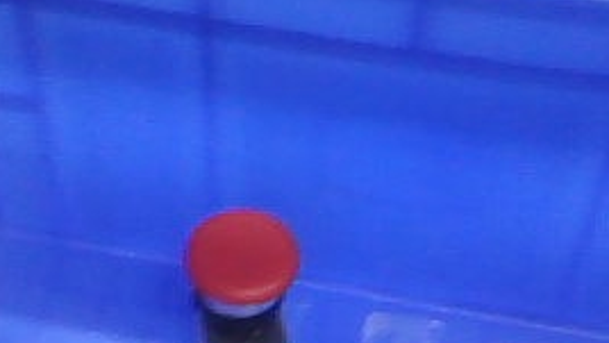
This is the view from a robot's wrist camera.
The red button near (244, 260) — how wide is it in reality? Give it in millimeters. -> 35 mm.
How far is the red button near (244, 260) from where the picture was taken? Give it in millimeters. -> 349 mm.
